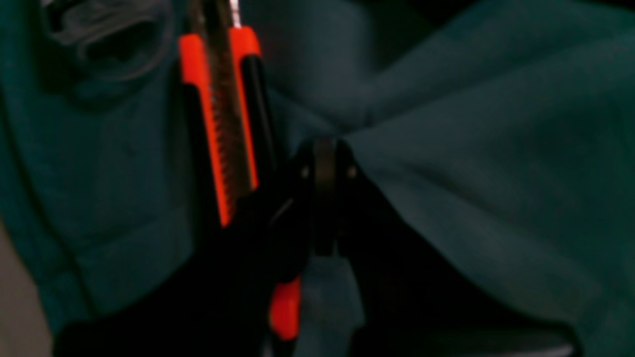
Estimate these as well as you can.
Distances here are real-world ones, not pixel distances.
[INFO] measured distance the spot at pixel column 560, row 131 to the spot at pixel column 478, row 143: 3.2cm
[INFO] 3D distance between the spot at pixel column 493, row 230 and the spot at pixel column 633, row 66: 8.3cm
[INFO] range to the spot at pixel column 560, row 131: 10.7cm
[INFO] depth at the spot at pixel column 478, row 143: 11.0cm
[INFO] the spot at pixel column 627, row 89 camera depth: 10.3cm
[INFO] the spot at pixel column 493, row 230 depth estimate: 11.4cm
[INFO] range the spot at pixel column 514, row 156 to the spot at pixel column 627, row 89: 5.0cm
